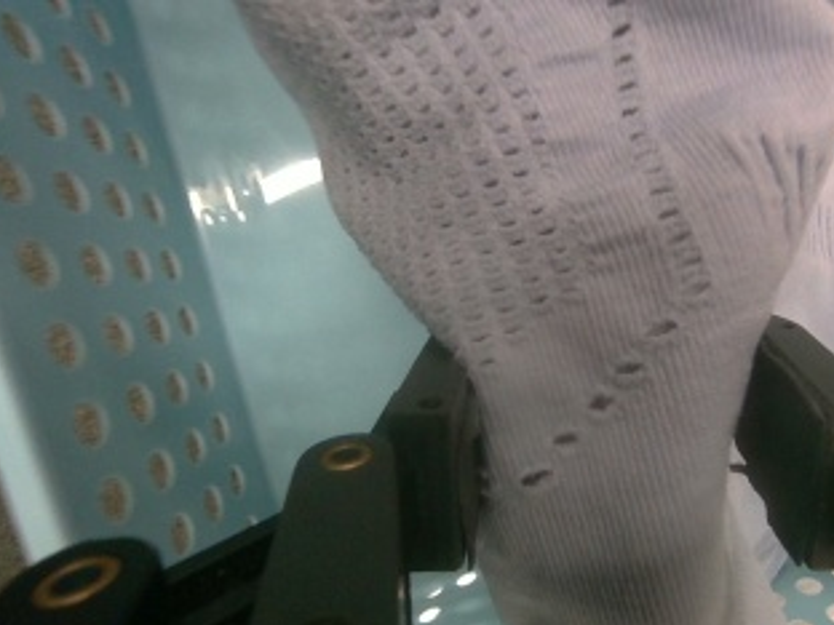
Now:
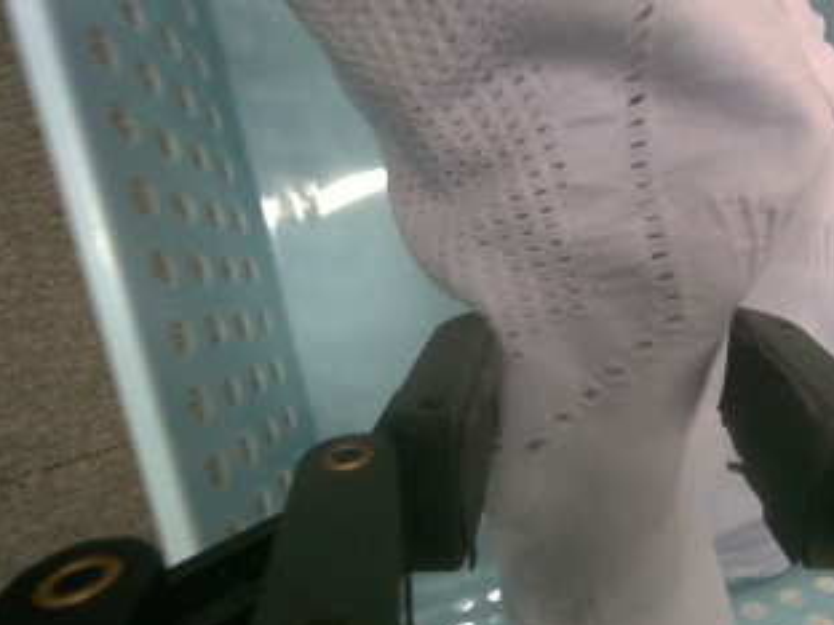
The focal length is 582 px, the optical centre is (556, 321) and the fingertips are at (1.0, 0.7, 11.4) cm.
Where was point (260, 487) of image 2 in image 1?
[179, 510]
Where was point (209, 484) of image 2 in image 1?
[106, 513]
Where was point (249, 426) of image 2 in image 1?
[166, 441]
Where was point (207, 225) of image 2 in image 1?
[108, 214]
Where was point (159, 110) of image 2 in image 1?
[37, 77]
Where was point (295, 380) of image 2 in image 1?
[230, 386]
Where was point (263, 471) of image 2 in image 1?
[183, 491]
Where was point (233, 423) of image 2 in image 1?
[144, 440]
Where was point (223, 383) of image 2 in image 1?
[128, 396]
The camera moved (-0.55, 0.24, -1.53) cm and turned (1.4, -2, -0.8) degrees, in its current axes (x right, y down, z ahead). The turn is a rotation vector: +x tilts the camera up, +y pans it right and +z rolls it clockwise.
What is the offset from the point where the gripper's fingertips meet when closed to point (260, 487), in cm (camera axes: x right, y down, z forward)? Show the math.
In image 1: (179, 510)
Lens distortion: small
Without the rotation = (179, 510) rotated by (-1.4, 2, 0.8) degrees = (202, 516)
Disparity in x = 202 − 260 = -58 px
Pixels from centre = 202 − 556 = -354 px
Depth = (focal length × move right − pixels from centre × move ahead) ÷ disparity = (582 × (-0.55) − (-354) × (-1.53)) ÷ (-58) = (-320.1 − 541.62) ÷ (-58) = -861.72 ÷ (-58) = 14.9 cm
Right of the camera = (x − centre x) × depth ÷ focal length = (260 − 556) × 14.9 ÷ 582 = -7.6 cm
Down from the camera = (y − centre y) × depth ÷ focal length = (487 − 321) × 14.9 ÷ 582 = 4.2 cm
Offset = (right, down, depth) − fingertips = (-7.6, 4.2, 14.9) − (1.0, 0.7, 11.4) = (-8.6, 3.5, 3.5) cm
Between the fingers? no
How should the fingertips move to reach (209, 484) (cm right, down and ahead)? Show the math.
In image 1: (106, 513)
Lens distortion: small
Without the rotation = (106, 513) rotated by (-1.4, 2, 0.8) degrees = (132, 518)
Disparity in x = 132 − 209 = -77 px
Pixels from centre = 132 − 556 = -424 px
Depth = (focal length × move right − pixels from centre × move ahead) ÷ disparity = (582 × (-0.55) − (-424) × (-1.53)) ÷ (-77) = (-320.1 − 648.72) ÷ (-77) = -968.82 ÷ (-77) = 12.6 cm
Right of the camera = (x − centre x) × depth ÷ focal length = (209 − 556) × 12.6 ÷ 582 = -7.5 cm
Down from the camera = (y − centre y) × depth ÷ focal length = (484 − 321) × 12.6 ÷ 582 = 3.5 cm
Offset = (right, down, depth) − fingertips = (-7.5, 3.5, 12.6) − (1.0, 0.7, 11.4) = (-8.5, 2.8, 1.2) cm
Between the fingers? no
